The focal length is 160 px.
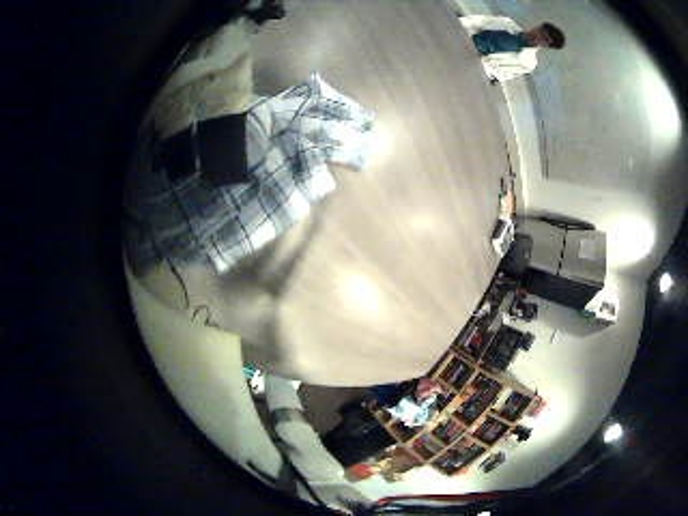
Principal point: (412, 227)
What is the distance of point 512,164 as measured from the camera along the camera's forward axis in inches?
66.17

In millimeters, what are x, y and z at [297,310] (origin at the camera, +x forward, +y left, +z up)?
(221, 198, -144)

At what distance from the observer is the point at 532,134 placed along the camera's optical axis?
129.4cm

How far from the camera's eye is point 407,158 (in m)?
0.321

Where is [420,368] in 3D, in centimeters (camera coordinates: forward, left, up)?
(52.8, -3.2, -58.3)

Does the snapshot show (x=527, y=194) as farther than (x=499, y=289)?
No

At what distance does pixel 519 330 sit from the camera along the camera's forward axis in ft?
5.290

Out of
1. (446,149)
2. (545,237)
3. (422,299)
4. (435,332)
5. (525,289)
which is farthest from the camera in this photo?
(525,289)

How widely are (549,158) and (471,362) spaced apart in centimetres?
248.5

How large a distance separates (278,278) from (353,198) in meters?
0.180

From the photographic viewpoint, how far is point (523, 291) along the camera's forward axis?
1.864 m

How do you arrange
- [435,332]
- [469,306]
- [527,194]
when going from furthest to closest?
[527,194]
[469,306]
[435,332]

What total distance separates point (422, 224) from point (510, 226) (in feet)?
1.850

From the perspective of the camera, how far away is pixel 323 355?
25.8 centimetres

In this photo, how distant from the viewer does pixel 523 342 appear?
4.432 ft

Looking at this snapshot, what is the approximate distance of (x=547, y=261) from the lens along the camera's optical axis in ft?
4.794

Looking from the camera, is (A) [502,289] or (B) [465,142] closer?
(B) [465,142]

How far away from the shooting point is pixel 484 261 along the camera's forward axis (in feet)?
2.282

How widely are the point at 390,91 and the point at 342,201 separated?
0.239 metres

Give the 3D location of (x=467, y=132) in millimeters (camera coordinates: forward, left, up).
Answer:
(448, -173, 299)

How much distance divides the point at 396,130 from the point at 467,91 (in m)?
0.363

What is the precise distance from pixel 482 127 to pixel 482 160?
12.5 cm

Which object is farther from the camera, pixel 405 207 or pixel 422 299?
pixel 422 299
